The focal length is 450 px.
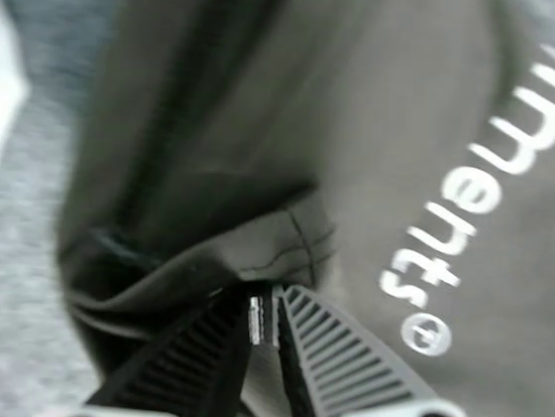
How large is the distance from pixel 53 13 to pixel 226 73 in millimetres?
50

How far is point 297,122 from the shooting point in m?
0.13

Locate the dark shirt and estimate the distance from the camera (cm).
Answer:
[386,129], 13.2 cm

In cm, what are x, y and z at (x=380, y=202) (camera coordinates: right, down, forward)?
(3.2, -0.2, 13.9)

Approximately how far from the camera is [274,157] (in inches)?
5.21

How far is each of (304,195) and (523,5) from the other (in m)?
0.08

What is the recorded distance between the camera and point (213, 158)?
0.433 feet

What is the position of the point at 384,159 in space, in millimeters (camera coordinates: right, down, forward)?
(32, -15, 135)

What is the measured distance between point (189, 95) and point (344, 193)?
53 mm

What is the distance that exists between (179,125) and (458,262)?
0.10 m

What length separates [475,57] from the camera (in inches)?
5.04

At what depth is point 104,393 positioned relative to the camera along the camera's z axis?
0.267ft

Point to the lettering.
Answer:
(465, 200)

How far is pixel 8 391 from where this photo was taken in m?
0.17

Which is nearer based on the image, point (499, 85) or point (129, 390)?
point (129, 390)

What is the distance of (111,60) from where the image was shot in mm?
128

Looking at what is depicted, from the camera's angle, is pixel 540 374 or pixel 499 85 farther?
pixel 540 374

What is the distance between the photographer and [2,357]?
163 millimetres
